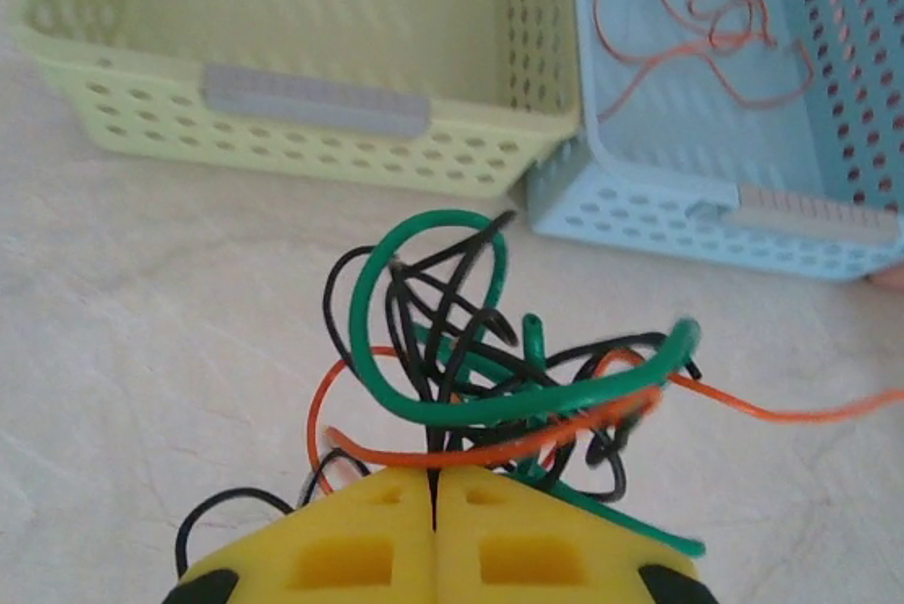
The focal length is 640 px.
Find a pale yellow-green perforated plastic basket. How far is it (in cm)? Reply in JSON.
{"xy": [361, 23], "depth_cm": 34.0}
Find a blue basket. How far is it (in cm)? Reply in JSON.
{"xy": [831, 183], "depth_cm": 37.1}
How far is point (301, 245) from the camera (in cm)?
28.9
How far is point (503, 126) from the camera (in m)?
0.24
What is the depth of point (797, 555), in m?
0.29
